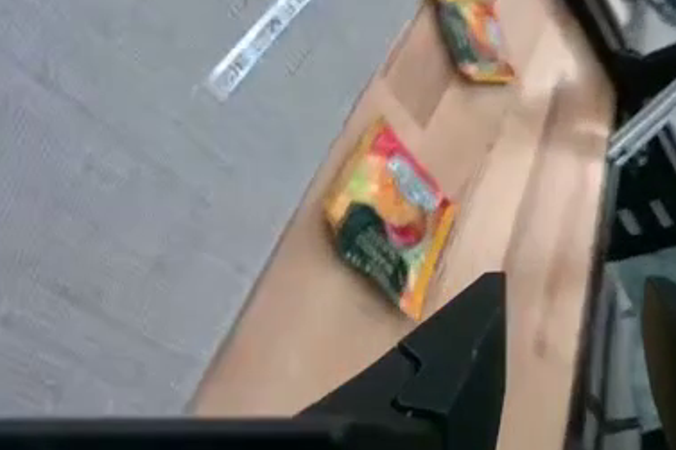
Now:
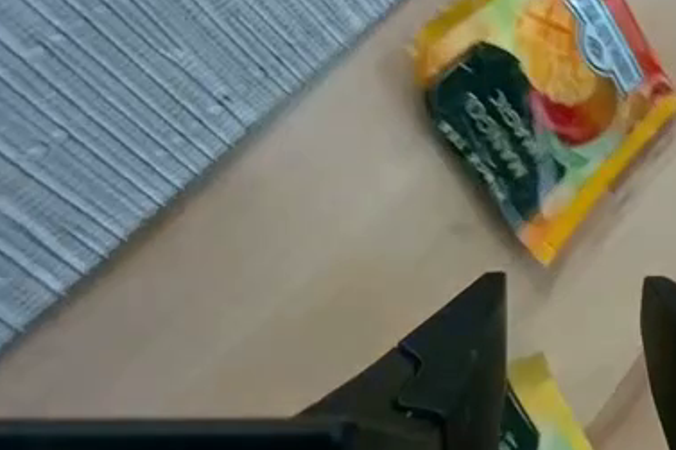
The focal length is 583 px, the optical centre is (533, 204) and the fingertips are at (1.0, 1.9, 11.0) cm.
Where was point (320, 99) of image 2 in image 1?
[283, 253]
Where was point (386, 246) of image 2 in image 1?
[334, 330]
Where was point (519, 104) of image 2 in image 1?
[380, 232]
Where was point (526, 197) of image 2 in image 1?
[398, 283]
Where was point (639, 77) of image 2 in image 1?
[432, 200]
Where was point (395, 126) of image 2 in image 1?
[322, 261]
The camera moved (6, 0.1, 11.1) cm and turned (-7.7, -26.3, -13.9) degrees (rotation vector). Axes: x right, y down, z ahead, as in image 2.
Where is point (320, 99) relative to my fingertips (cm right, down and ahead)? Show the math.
In image 1: (283, 253)
Lens distortion: small
With the camera's turn undone = (283, 253) rotated by (7.7, 26.3, 13.9) degrees = (567, 148)
Parallax in x = 567 - 320 = 247 px
Pixels from centre = 567 - 533 = 34 px
Depth = (focal length * move right - pixels from centre * move ahead) / parallax = (583 * 6 - 34 * 11.1) / 247 = (3498 - 377.4) / 247 = 3120.6 / 247 = 12.6 cm
Right of the camera = (x - centre x) * depth / focal length = (320 - 533) * 12.6 / 583 = -4.6 cm
Down from the camera = (y - centre y) * depth / focal length = (99 - 204) * 12.6 / 583 = -2.3 cm
From the fingertips = (right, down, depth) - fingertips = (-4.6, -2.3, 12.6) - (1.0, 1.9, 11.0) = (-5.6, -4.2, 1.6) cm
Between the fingers? no
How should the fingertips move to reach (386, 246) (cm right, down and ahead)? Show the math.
In image 1: (334, 330)
Lens distortion: small
With the camera's turn undone = (334, 330) rotated by (7.7, 26.3, 13.9) degrees = (595, 229)
Parallax in x = 595 - 386 = 209 px
Pixels from centre = 595 - 533 = 62 px
Depth = (focal length * move right - pixels from centre * move ahead) / parallax = (583 * 6 - 62 * 11.1) / 209 = (3498 - 688.2) / 209 = 2809.8 / 209 = 13.4 cm
Right of the camera = (x - centre x) * depth / focal length = (386 - 533) * 13.4 / 583 = -3.4 cm
Down from the camera = (y - centre y) * depth / focal length = (246 - 204) * 13.4 / 583 = 1.0 cm
From the fingertips = (right, down, depth) - fingertips = (-3.4, 1.0, 13.4) - (1.0, 1.9, 11.0) = (-4.4, -0.9, 2.4) cm
Between the fingers? no
